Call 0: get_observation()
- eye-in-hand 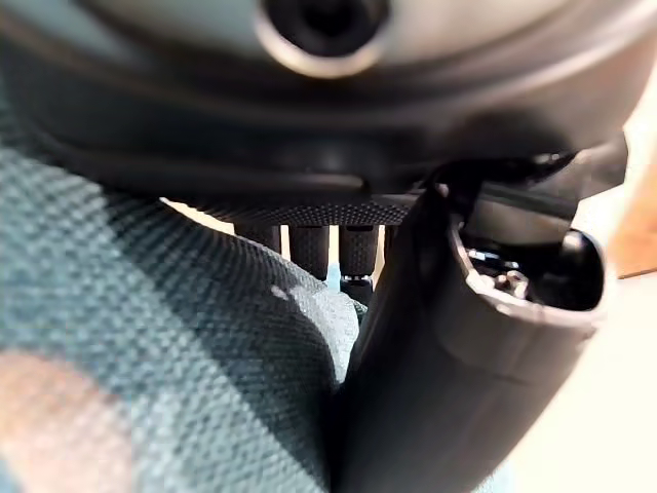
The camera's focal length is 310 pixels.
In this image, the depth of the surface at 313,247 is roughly 14.0 centimetres.
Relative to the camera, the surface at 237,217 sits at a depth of 8.4 centimetres.
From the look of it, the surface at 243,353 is 7.1 centimetres from the camera.
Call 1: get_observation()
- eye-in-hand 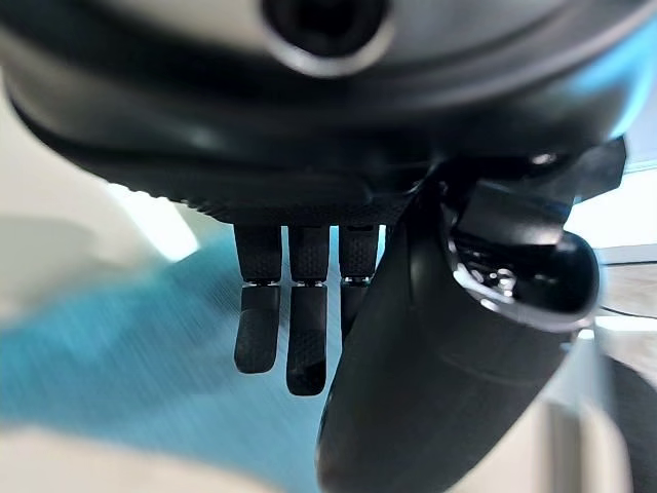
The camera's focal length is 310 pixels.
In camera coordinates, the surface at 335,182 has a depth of 6.3 centimetres.
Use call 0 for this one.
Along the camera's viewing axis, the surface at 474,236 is 6.6 centimetres out.
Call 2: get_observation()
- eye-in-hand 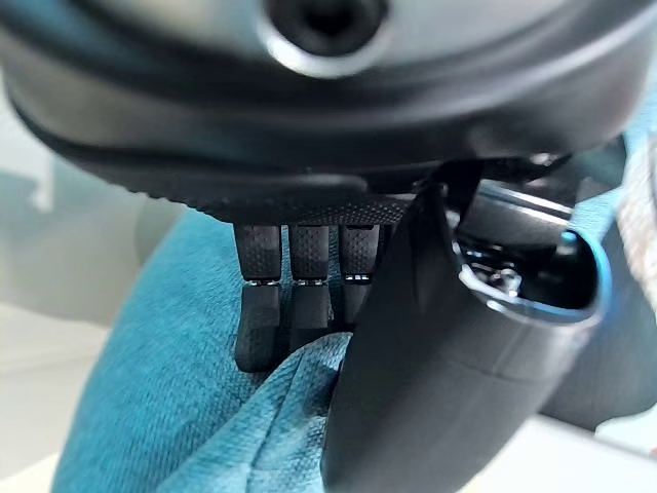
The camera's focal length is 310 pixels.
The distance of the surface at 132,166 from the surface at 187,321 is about 7.5 centimetres.
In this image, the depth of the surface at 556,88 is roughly 5.0 centimetres.
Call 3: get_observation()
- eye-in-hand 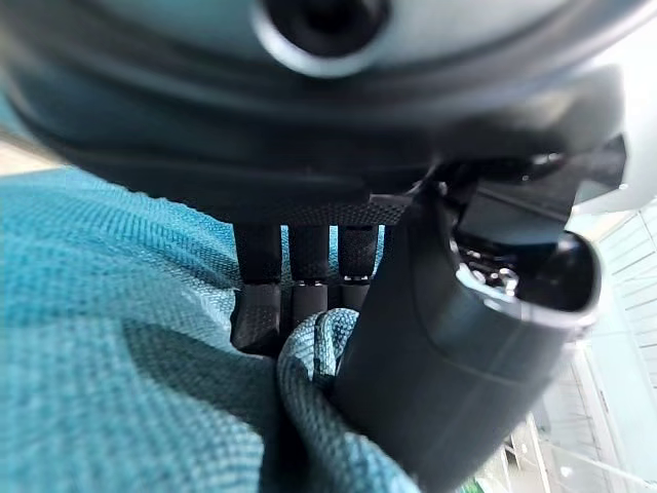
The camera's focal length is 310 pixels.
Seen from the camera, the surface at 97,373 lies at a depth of 6.6 centimetres.
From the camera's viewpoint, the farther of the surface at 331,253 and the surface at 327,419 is the surface at 331,253.
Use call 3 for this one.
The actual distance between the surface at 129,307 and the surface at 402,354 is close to 7.3 centimetres.
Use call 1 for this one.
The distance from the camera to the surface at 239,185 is 6.5 centimetres.
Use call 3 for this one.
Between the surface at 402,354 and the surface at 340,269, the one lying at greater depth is the surface at 340,269.
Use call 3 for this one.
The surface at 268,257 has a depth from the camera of 11.1 centimetres.
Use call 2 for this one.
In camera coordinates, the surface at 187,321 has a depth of 12.0 centimetres.
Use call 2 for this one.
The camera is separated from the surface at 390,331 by 7.4 centimetres.
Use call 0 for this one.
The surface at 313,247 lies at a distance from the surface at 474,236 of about 8.5 centimetres.
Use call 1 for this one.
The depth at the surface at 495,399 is 6.7 centimetres.
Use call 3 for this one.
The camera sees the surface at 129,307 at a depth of 8.4 centimetres.
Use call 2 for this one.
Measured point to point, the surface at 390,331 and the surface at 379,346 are 0.6 centimetres apart.
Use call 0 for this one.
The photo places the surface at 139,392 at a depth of 5.5 centimetres.
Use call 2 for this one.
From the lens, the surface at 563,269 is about 6.6 centimetres away.
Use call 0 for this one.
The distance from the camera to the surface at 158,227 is 6.9 centimetres.
